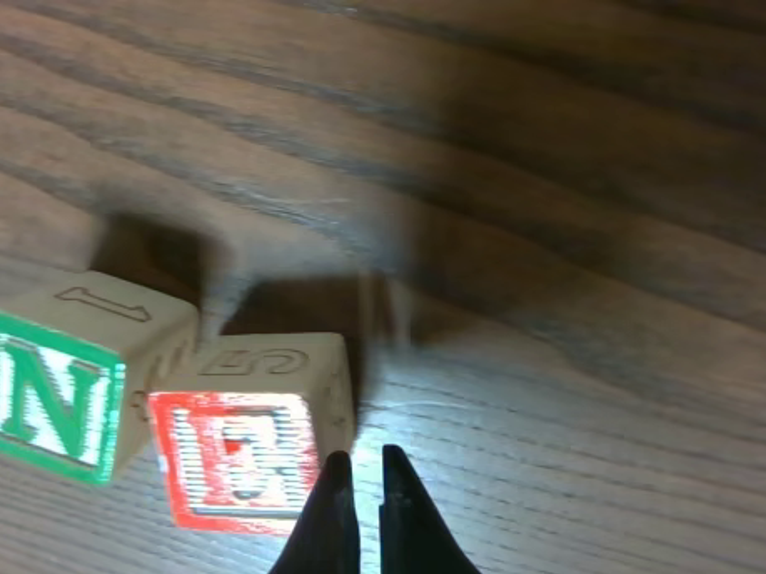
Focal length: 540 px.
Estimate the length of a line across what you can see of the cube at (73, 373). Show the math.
Actual size ≈ 4.1 cm
Edges: (42, 467), (106, 276)
Size in pixels = √((106 − 42)² + (467 − 276)²) = 201 px
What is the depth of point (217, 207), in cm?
11.6
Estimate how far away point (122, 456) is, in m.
0.105
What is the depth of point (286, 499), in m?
0.098
